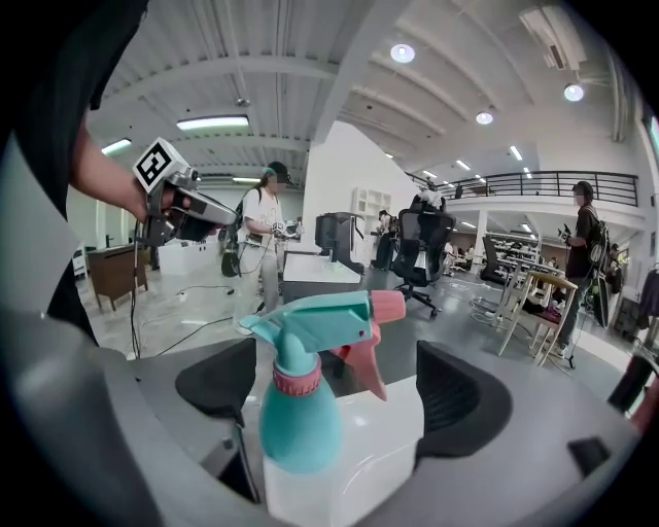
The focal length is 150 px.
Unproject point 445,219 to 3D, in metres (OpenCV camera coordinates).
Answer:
(1.006, -0.409, 1.187)

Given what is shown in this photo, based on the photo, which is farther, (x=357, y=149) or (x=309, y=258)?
(x=357, y=149)

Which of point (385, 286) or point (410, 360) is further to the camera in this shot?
point (385, 286)

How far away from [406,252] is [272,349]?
5.148 ft

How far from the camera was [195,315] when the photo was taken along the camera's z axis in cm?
148.1

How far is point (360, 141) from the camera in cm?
337.0

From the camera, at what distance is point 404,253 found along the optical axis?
4.944ft

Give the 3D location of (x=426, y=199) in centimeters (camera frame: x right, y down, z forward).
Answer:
(80.3, -56.6, 115.4)

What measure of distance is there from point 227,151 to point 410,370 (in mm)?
5369

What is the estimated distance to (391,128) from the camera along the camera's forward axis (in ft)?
17.812

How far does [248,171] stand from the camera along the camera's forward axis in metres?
4.217

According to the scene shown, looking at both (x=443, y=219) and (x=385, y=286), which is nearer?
(x=443, y=219)

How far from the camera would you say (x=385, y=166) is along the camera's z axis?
365.6 centimetres

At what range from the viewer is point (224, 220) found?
242 millimetres

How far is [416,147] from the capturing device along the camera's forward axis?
621.3 centimetres

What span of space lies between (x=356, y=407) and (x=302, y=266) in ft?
3.173

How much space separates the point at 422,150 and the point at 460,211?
12.346 ft

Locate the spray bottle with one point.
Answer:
(300,411)
